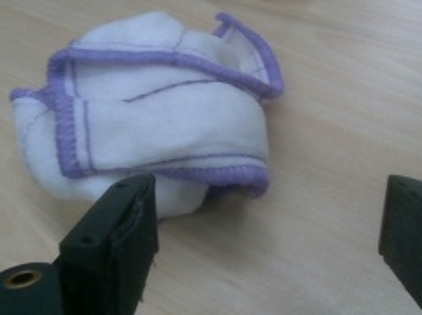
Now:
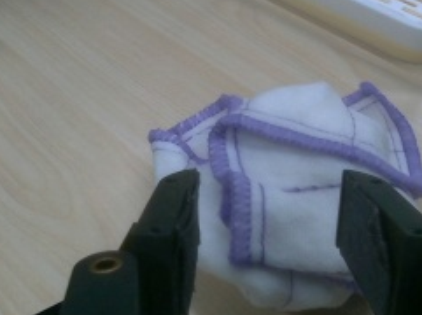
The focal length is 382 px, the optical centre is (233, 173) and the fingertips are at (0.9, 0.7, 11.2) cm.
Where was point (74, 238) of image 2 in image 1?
out of view
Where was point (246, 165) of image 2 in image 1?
[80, 91]
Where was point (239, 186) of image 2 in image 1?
[60, 104]
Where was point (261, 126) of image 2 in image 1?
[87, 54]
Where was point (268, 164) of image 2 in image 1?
[100, 85]
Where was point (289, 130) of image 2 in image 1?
[113, 51]
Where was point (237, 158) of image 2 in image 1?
[73, 88]
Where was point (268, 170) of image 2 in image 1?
[100, 90]
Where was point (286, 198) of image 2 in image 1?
[108, 106]
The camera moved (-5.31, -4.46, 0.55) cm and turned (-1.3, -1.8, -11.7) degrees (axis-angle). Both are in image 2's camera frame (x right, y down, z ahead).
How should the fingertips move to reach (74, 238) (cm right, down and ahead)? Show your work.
Match in image 1: out of view, so can't triangulate
Estimated depth: about 18.4 cm
Right of the camera = (x - centre x) * depth / focal length = (74 - 233) * 18.4 / 382 = -7.7 cm
Down from the camera = (y - centre y) * depth / focal length = (238 - 173) * 18.4 / 382 = 3.1 cm
From the fingertips = (right, down, depth) - fingertips = (-7.7, 3.1, 18.4) - (0.9, 0.7, 11.2) = (-8.6, 2.4, 7.2) cm
Between the fingers? no
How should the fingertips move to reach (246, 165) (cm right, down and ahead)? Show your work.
Match in image 1: (80, 91)
Lens distortion: small
With the camera's turn undone = (80, 91) rotated by (1.3, 1.8, 11.7) degrees = (113, 55)
Parallax in x = 113 - 246 = -133 px
Pixels from centre = 113 - 233 = -120 px
Depth = (focal length * move right - pixels from centre * move ahead) / parallax = (382 * (-5.31) - (-120) * 0.55) / (-133) = (-2028.42 - (-66)) / (-133) = -1962.42 / (-133) = 14.8 cm
Right of the camera = (x - centre x) * depth / focal length = (246 - 233) * 14.8 / 382 = 0.5 cm
Down from the camera = (y - centre y) * depth / focal length = (165 - 173) * 14.8 / 382 = -0.3 cm
From the fingertips = (right, down, depth) - fingertips = (0.5, -0.3, 14.8) - (0.9, 0.7, 11.2) = (-0.4, -1.0, 3.6) cm
Between the fingers? no
